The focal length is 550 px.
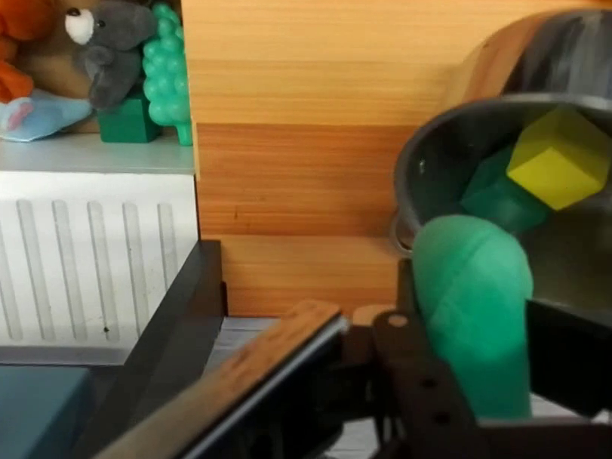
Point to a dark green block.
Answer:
(501, 195)

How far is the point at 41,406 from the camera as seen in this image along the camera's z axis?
0.258m

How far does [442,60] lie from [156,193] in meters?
0.164

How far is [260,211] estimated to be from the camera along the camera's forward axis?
30.3cm

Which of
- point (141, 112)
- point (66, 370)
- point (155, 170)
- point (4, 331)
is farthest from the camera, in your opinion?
point (141, 112)

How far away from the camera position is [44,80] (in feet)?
1.278

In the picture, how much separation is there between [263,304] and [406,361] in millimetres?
226

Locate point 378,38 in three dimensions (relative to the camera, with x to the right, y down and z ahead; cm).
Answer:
(3.5, -9.2, 26.6)

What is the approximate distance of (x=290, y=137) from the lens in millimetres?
287

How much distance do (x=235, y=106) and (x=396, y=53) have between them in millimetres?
84

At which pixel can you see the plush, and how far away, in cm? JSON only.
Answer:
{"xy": [475, 288], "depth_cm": 13.2}

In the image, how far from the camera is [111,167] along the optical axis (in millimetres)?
318

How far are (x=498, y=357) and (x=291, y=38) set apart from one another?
196mm

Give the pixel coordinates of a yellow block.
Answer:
(561,159)

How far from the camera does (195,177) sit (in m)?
0.305

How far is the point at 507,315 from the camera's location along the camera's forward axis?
0.428ft

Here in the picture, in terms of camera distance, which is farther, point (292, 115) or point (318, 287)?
point (318, 287)

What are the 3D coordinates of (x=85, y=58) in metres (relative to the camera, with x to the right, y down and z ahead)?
(-0.134, -0.105, 0.358)

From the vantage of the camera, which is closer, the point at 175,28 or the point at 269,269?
the point at 269,269

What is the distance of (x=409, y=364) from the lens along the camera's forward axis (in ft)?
0.330
